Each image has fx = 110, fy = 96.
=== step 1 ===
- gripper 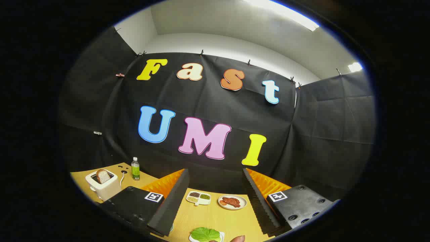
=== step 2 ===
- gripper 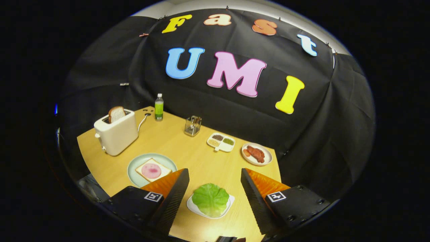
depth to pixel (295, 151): 74.2 centimeters.
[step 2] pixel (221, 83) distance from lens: 69.4 centimeters.
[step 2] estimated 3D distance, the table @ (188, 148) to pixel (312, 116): 92.3 centimeters.
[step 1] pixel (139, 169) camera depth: 69.9 centimeters.
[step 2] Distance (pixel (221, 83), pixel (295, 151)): 85.4 centimeters.
